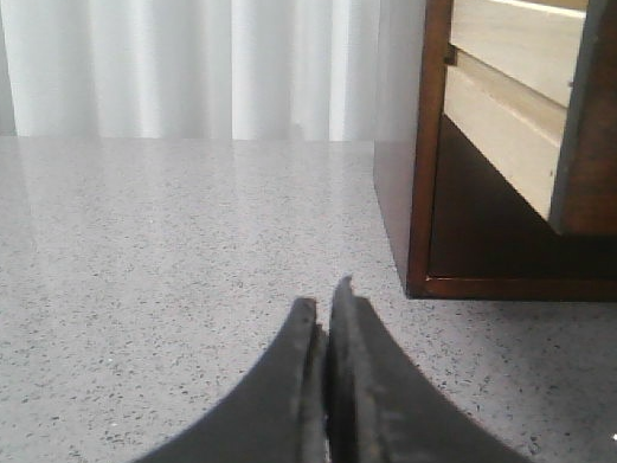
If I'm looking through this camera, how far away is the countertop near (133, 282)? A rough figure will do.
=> Roughly 38 cm.
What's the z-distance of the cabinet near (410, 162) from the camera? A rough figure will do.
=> Roughly 34 cm.
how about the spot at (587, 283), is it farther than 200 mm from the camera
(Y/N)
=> Y.
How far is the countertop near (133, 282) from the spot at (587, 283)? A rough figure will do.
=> Roughly 28 cm.
